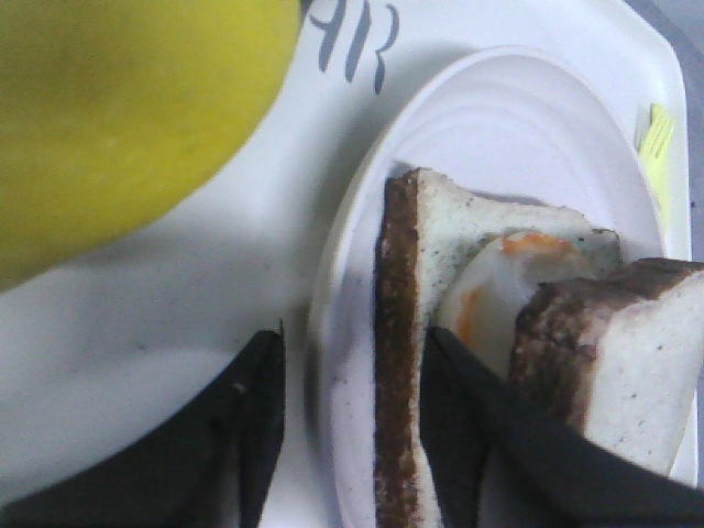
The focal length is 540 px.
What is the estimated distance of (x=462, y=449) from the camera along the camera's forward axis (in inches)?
3.53

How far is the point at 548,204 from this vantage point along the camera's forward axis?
0.725 ft

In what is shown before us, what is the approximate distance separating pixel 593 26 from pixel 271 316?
0.228 m

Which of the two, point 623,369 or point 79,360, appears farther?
point 623,369

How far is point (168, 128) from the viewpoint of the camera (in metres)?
0.069

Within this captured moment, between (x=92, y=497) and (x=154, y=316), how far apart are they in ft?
0.207

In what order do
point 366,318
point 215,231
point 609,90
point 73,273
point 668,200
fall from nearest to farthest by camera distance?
1. point 73,273
2. point 215,231
3. point 366,318
4. point 609,90
5. point 668,200

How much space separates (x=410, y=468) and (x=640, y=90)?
26.5 centimetres

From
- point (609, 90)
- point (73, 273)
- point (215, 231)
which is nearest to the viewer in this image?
point (73, 273)

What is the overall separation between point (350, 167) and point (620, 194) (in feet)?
0.443

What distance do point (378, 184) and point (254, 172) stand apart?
0.125 ft

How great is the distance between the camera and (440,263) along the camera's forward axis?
0.494 feet

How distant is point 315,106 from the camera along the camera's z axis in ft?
0.505

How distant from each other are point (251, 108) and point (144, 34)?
0.021 meters

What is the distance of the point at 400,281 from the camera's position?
0.149 m

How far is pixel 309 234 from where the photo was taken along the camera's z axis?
151mm

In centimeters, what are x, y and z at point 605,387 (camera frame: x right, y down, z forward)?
(5.8, 3.4, 12.5)

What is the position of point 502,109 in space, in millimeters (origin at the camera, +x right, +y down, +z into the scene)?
(54, -47, 195)

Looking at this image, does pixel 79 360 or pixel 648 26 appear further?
pixel 648 26

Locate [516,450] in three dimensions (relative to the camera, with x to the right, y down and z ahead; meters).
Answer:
(0.021, 0.028, 0.071)

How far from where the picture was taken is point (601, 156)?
0.738 ft

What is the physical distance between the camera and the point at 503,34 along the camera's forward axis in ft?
0.723

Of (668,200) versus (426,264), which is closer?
(426,264)
